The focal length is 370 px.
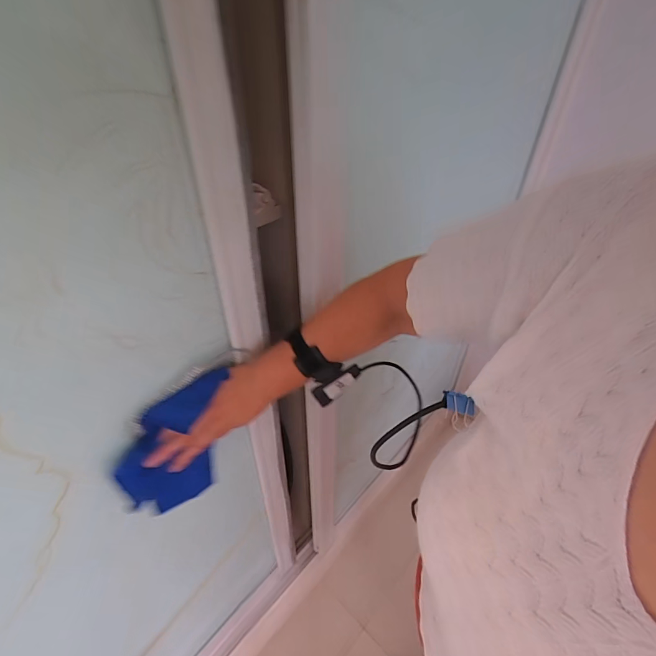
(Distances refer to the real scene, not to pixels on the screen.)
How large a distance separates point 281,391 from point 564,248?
349 mm

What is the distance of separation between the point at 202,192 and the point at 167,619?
0.907m

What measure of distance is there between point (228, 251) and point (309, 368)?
0.552ft

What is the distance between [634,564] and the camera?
172mm

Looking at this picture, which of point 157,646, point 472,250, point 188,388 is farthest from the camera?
point 157,646

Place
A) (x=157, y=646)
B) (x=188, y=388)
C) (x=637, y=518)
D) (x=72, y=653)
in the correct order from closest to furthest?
(x=637, y=518)
(x=188, y=388)
(x=72, y=653)
(x=157, y=646)

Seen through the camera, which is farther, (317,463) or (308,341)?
(317,463)

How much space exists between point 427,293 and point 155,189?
10.36 inches

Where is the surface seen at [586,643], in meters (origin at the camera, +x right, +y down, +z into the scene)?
(0.129, 0.157, 0.185)

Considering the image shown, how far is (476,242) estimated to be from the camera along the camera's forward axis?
0.292 m

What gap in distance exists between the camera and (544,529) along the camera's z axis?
0.217m

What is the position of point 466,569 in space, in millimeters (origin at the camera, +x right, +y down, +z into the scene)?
(92, 160, 246)

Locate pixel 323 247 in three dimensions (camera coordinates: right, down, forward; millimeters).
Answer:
(-6, -98, 450)

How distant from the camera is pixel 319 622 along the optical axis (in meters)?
1.047

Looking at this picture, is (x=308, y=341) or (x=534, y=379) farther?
(x=308, y=341)

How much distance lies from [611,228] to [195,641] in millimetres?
1126

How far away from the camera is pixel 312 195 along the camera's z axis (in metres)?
0.371

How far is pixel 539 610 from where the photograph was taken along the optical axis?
0.205m

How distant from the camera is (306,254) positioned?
1.525ft

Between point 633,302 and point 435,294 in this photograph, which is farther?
point 435,294

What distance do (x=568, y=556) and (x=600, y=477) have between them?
0.160 ft

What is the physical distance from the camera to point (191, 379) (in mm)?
445

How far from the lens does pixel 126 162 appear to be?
31.1 centimetres
